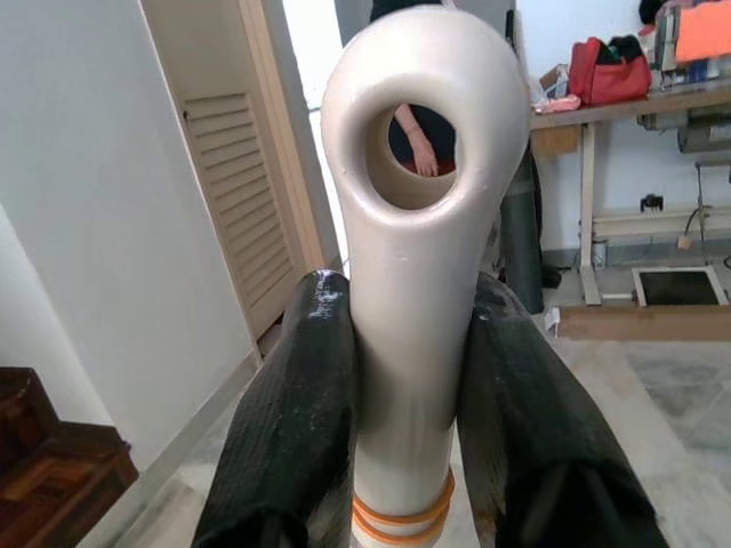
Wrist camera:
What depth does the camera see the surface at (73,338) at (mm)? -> 995 mm
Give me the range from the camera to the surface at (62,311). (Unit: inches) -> 38 in
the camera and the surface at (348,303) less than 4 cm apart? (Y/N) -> N
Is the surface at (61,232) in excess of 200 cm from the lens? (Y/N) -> N
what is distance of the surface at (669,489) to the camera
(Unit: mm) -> 948 mm
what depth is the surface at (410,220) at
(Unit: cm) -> 6 cm
